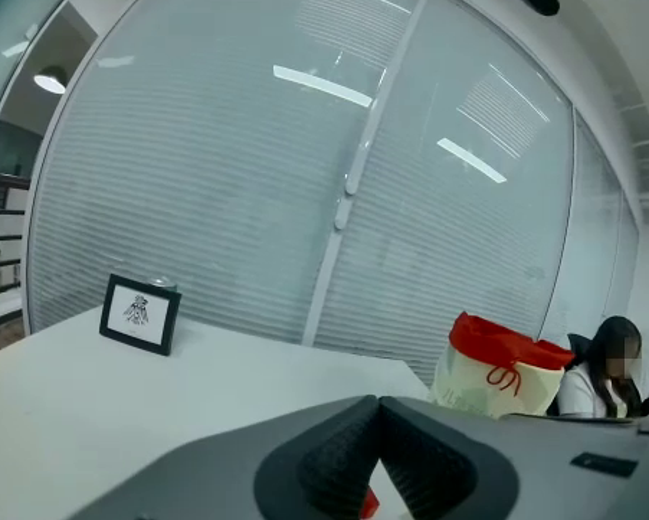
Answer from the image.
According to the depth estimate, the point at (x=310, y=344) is 540 mm from the camera.
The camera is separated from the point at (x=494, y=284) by 606 mm.
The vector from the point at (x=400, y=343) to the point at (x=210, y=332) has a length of 501 mm.
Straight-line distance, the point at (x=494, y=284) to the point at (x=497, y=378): 604 mm.
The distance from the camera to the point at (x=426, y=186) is 566 mm.
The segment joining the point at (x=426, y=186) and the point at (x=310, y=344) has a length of 544 mm.
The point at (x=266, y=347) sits 453 mm from the camera.
